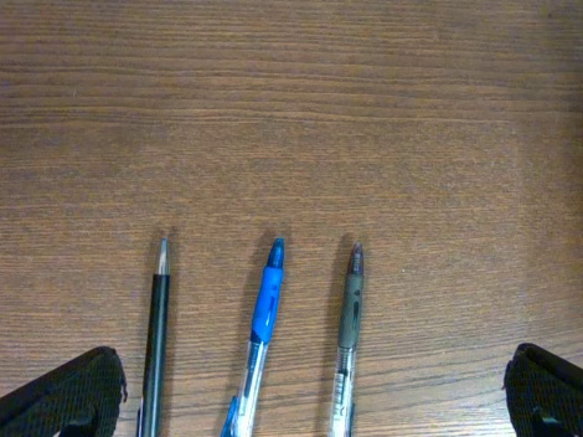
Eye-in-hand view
With respect to the blue pen at <238, 426>, what is the relative position of the grey pen at <344, 409> along the camera's left/right, up/down and forward/back axes?
(A) right: 5.7 cm; up: 0.7 cm; forward: 0.5 cm (B) left: 5.7 cm; up: 0.7 cm; forward: 0.5 cm
(A) right: 5.7 cm; up: 0.7 cm; forward: 0.5 cm
which side of the image does the black pen at <159, 318> need to move toward to line up with the gripper?
(A) left (B) right
(B) right
Given the black pen at <159, 318>, is the blue pen at <238, 426> down or up from it in the picture?
(A) down (B) up
(A) down
